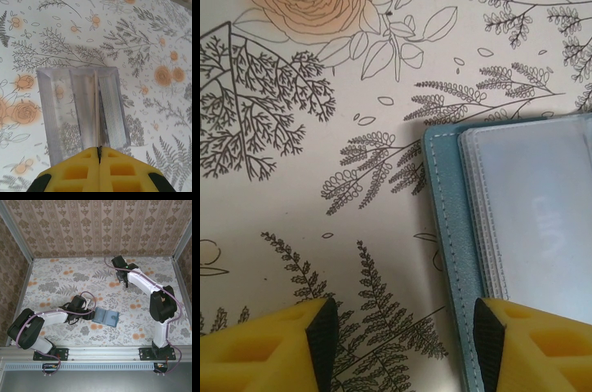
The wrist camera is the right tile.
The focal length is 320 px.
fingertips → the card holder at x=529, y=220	5.3 centimeters
